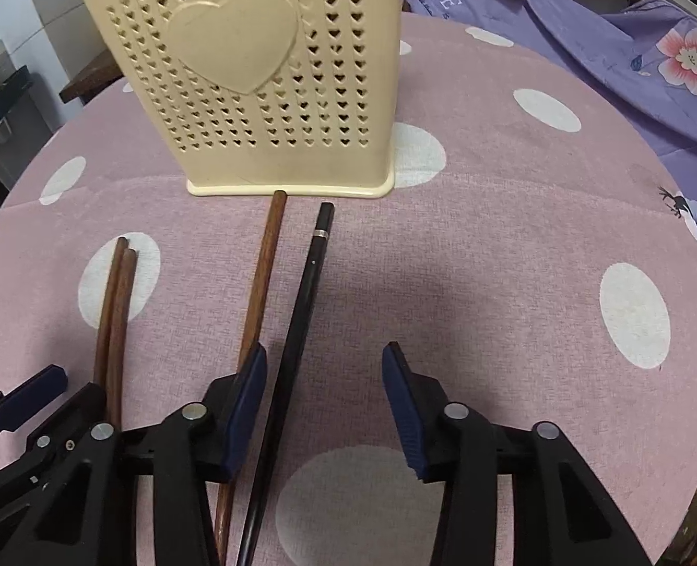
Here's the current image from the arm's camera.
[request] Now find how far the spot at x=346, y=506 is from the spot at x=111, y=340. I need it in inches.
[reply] 5.7 inches.
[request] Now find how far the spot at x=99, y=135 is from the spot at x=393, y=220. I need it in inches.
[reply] 13.2 inches.
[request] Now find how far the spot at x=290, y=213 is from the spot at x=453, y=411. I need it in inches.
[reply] 5.3 inches.
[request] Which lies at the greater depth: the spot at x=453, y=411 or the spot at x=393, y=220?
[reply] The spot at x=393, y=220.
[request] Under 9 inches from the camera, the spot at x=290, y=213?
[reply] Yep.
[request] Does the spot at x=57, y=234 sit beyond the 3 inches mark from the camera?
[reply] Yep.
